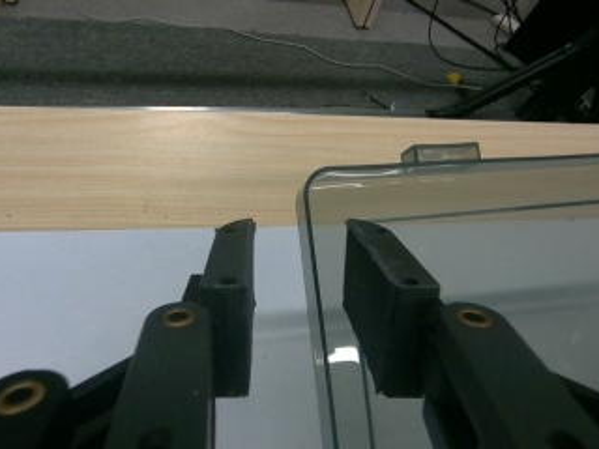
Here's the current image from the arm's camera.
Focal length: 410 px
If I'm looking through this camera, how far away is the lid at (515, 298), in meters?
0.209 m.
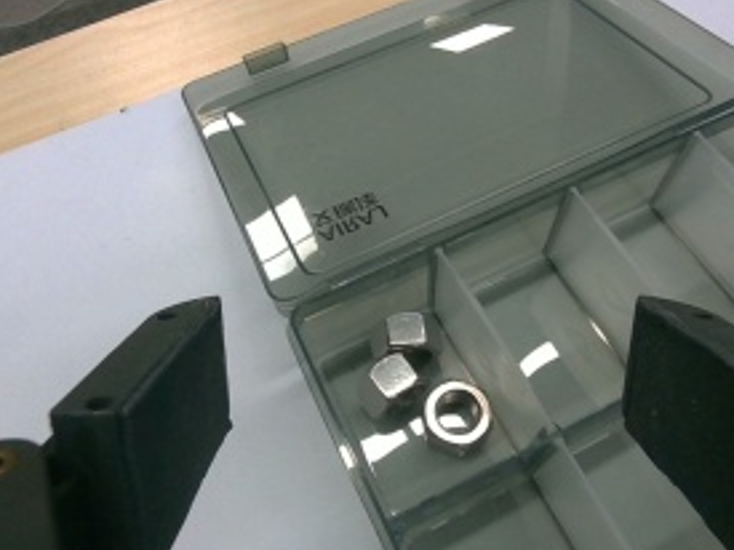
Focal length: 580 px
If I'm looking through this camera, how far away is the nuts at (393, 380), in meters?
0.181 m.
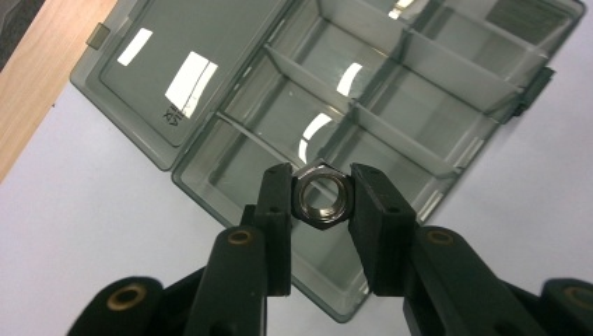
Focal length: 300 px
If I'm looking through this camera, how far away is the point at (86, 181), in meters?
0.246 m.
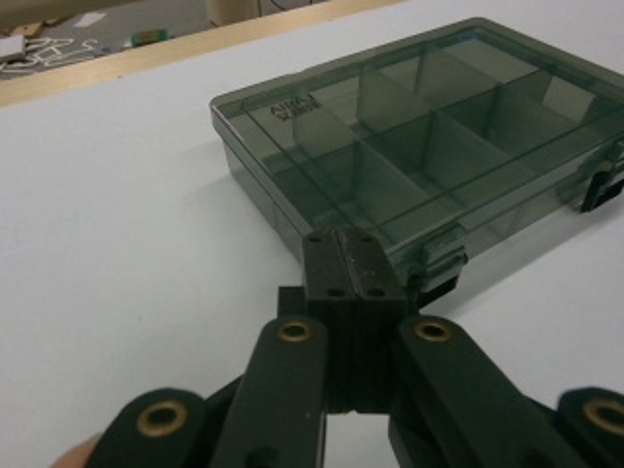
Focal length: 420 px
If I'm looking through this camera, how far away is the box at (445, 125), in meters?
0.215 m.
